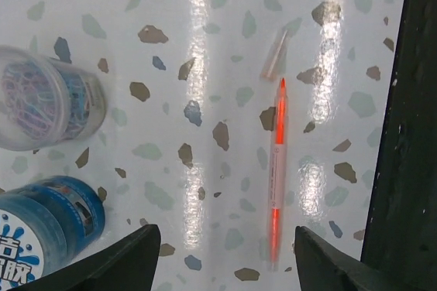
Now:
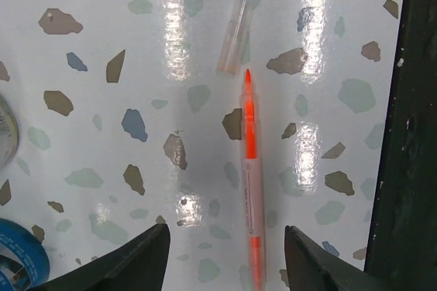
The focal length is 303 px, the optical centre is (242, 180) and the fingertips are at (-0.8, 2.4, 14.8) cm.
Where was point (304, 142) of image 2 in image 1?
[320, 137]
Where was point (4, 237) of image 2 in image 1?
[80, 191]
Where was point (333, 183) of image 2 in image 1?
[340, 172]
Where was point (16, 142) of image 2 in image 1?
[102, 118]
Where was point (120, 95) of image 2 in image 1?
[186, 89]
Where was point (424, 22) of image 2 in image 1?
[412, 55]
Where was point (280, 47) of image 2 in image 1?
[308, 65]
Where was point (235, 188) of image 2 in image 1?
[264, 169]
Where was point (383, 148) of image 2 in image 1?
[380, 146]
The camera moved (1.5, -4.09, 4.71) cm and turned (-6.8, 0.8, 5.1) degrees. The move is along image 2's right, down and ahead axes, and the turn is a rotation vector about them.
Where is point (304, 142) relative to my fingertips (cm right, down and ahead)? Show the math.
Match in image 1: (320, 137)
Lens distortion: small
Corrected for the turn = (320, 137) rotated by (6.8, -0.8, -5.1) degrees = (312, 93)
Shift in y = 93 − 142 = -49 px
Pixels from centre = 93 − 180 = -87 px
Depth = (focal length × move down − pixels from centre × move ahead) / shift = (303 × (-4.09) − (-87) × 4.71) / (-49) = (-1239.27 − (-409.77)) / (-49) = -829.5 / (-49) = 16.9 cm
Right of the camera = (x − centre x) × depth / focal length = (304 − 242) × 16.9 / 303 = 3.5 cm
Down from the camera = (y − centre y) × depth / focal length = (142 − 180) × 16.9 / 303 = -2.1 cm
Offset = (right, down, depth) − fingertips = (3.5, -2.1, 16.9) − (-0.8, 2.4, 14.8) = (4.3, -4.5, 2.1) cm
Between the fingers? no
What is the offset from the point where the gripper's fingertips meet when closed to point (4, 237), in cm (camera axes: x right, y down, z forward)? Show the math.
Match in image 1: (80, 191)
Lens distortion: small
Corrected for the turn = (80, 191) rotated by (6.8, -0.8, -5.1) degrees = (75, 170)
Shift in x = 75 − 4 = 71 px
Pixels from centre = 75 − 242 = -167 px
Depth = (focal length × move right − pixels from centre × move ahead) / shift = (303 × 1.5 − (-167) × 4.71) / 71 = (454.5 − (-786.57)) / 71 = 1241.07 / 71 = 17.5 cm
Right of the camera ≈ -14.0 cm
Down from the camera ≈ 3.4 cm
Offset = (right, down, depth) − fingertips = (-14.0, 3.4, 17.5) − (-0.8, 2.4, 14.8) = (-13.2, 1.0, 2.7) cm
Between the fingers? no
